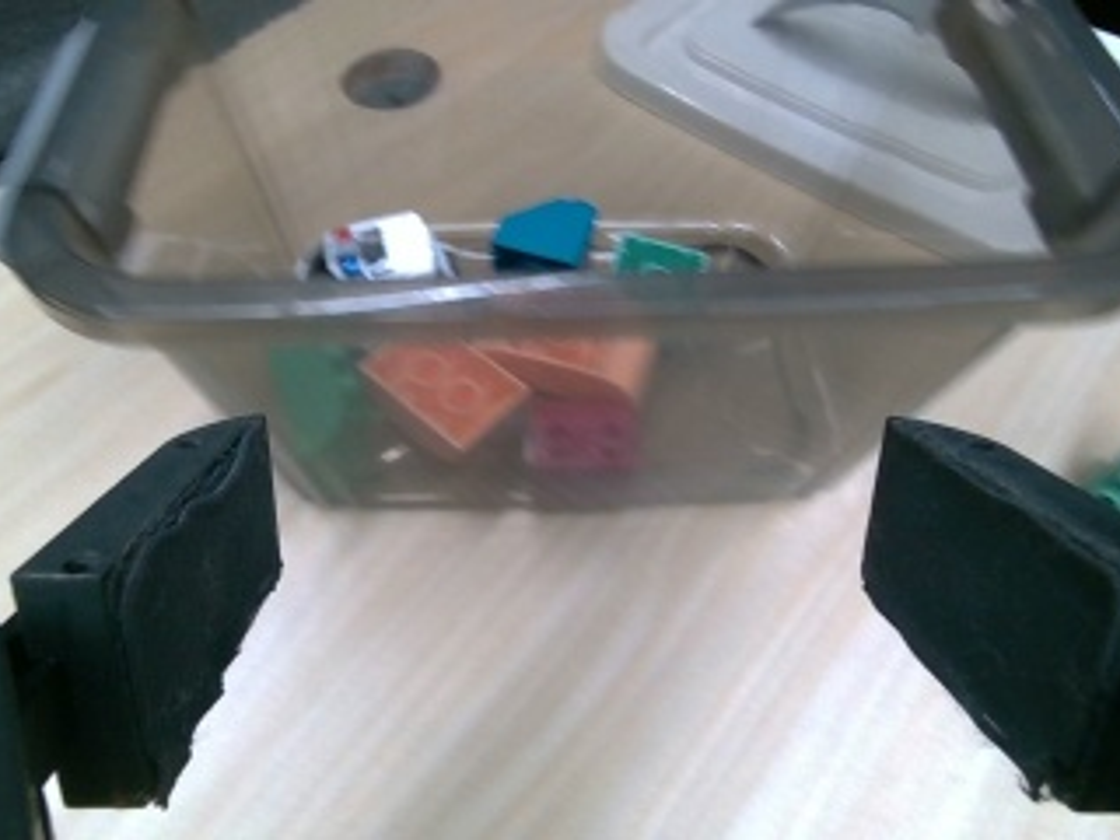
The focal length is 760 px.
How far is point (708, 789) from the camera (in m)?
0.211
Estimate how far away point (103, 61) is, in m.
0.189
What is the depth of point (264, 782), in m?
0.215
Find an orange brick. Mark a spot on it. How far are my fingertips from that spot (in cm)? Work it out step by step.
Where the fingertips would meet: pixel (571, 470), depth ≈ 11.4 cm
Orange brick: pixel (593, 369), depth ≈ 17.6 cm
Ahead = object depth - fingertip depth = 17.6 - 11.4 = 6.2 cm
Right of the fingertips ≈ 1.0 cm
Down from the fingertips ≈ -1.9 cm
Total distance = sqrt(ahead^2 + right^2 + down^2) = sqrt(6.2^2 + 1.0^2 + (-1.9)^2) = 6.6 cm
